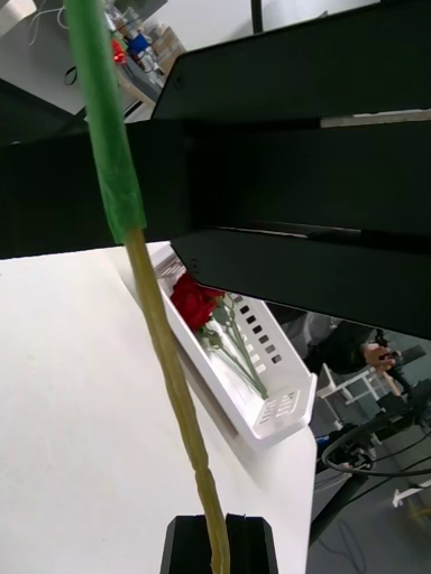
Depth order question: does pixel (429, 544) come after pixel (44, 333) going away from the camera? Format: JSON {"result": true}
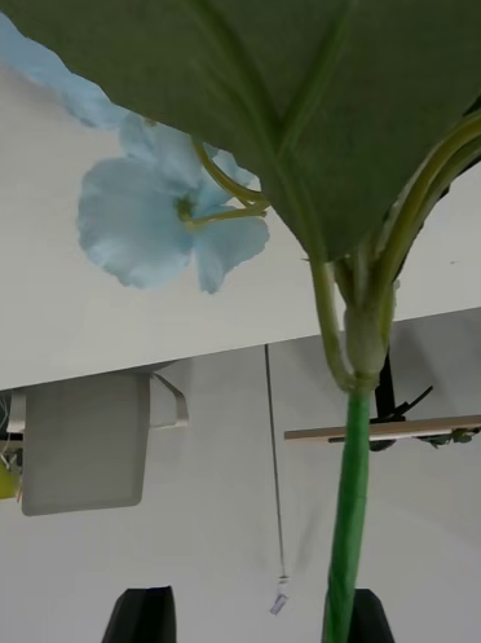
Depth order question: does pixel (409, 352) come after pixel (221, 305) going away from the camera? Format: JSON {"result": true}
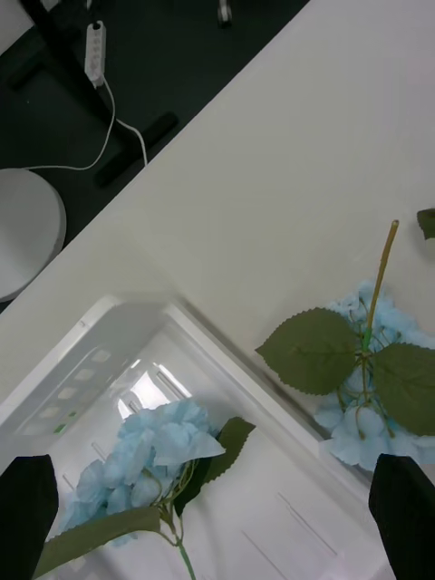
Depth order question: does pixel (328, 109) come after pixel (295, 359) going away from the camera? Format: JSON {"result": true}
